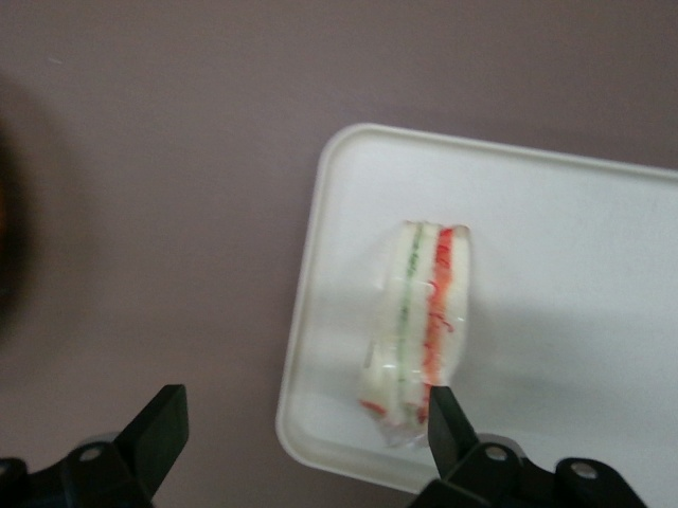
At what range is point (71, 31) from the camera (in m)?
0.33

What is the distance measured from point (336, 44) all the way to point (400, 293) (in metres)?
0.19

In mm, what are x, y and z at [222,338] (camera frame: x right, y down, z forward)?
(-97, 64, 333)

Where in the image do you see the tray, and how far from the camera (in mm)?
(572,275), 286 mm

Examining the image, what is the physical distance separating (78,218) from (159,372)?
0.15 meters

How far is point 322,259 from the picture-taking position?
31.2 cm

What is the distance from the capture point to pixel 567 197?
0.28 m

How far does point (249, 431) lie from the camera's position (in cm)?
33.7

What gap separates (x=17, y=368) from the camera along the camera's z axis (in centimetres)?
36.7

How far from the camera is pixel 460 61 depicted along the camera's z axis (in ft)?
0.94

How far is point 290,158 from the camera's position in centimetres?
31.0

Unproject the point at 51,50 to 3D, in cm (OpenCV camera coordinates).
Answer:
(-23.6, -17.0, 33.2)

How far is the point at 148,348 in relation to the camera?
345 millimetres

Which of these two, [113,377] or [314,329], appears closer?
[314,329]

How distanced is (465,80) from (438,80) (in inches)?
0.74

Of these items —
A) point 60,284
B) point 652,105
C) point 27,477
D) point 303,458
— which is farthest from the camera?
point 60,284

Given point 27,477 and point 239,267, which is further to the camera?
point 239,267

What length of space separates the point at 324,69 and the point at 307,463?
301 mm
